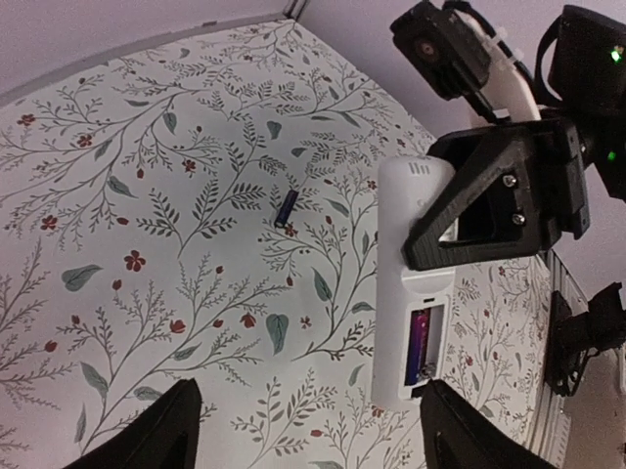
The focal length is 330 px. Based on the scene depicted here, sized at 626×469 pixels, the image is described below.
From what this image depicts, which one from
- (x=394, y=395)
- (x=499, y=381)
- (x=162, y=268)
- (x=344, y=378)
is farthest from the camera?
(x=499, y=381)

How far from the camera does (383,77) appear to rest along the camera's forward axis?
586mm

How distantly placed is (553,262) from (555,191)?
577 millimetres

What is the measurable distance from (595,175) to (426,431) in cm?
63.7

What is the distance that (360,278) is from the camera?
32.0 cm

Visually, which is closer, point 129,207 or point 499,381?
point 129,207

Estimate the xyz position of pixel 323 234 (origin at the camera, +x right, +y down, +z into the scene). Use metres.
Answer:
(0.013, 0.005, 0.327)

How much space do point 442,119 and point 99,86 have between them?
1.800 feet

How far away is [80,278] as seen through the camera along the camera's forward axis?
8.08 inches

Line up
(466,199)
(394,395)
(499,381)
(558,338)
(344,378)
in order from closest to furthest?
(466,199), (394,395), (344,378), (499,381), (558,338)

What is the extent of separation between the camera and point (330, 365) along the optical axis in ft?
0.860

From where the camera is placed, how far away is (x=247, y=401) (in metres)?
0.220

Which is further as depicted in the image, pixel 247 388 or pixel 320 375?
pixel 320 375

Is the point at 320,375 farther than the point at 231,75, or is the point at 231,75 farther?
the point at 231,75

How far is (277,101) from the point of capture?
399 mm

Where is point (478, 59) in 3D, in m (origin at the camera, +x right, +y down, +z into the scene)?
(0.085, -0.086, 0.138)

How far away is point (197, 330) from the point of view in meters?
0.230

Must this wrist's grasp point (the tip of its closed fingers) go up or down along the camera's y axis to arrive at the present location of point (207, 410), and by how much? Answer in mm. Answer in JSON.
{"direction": "down", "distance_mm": 75}

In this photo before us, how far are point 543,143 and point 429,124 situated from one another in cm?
48.1

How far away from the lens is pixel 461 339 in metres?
0.342

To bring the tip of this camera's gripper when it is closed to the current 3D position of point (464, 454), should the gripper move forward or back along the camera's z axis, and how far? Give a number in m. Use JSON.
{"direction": "back", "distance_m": 0.030}

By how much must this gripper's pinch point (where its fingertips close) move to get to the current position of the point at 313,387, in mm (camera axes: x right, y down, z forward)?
(2, 73, 154)

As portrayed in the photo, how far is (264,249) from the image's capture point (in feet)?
0.949

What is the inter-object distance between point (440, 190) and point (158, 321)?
20.5cm

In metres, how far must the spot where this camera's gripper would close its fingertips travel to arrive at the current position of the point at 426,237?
0.085

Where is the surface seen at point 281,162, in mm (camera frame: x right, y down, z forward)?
(-31, -71, 349)

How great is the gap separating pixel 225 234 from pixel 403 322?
176 millimetres
